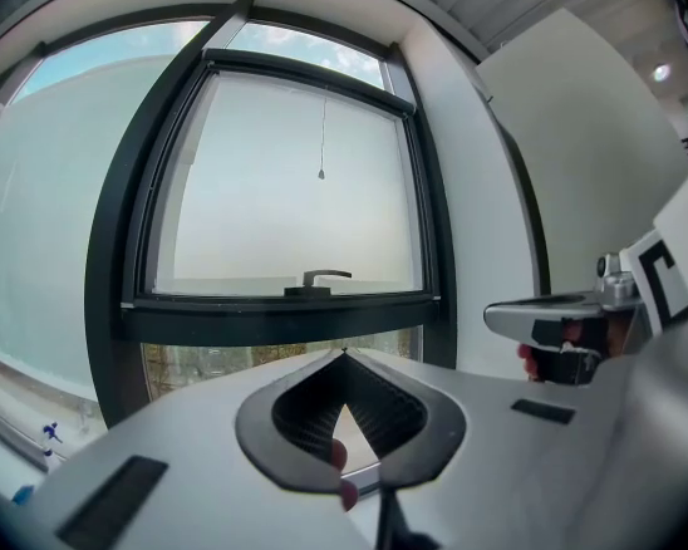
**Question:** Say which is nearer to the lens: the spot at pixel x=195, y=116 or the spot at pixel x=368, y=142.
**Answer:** the spot at pixel x=195, y=116

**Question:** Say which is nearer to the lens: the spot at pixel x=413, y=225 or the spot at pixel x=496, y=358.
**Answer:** the spot at pixel x=496, y=358

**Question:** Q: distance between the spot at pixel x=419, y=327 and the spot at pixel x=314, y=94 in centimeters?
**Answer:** 97.7 cm

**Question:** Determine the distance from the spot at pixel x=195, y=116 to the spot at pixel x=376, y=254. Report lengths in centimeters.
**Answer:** 72.0 cm

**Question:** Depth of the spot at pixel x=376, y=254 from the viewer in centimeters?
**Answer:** 59.2 cm

